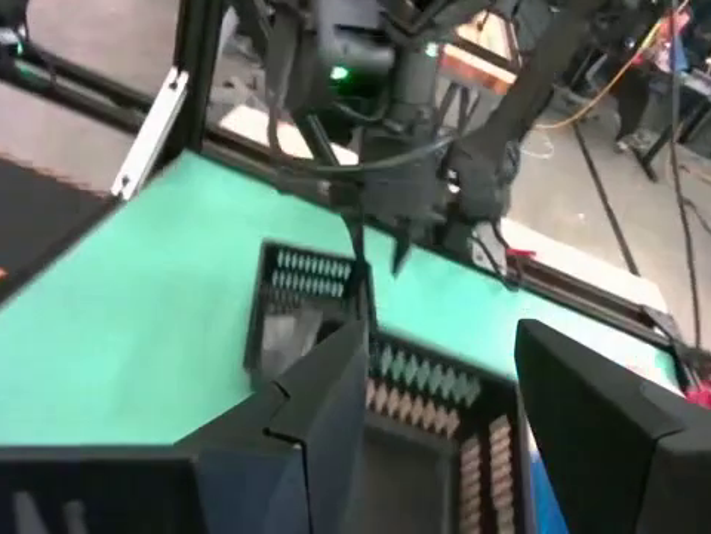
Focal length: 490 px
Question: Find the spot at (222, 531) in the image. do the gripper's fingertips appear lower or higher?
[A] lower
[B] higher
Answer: B

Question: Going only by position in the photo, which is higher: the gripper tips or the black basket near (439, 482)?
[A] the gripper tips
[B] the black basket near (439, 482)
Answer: A

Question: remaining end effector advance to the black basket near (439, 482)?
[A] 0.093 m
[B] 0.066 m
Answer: A

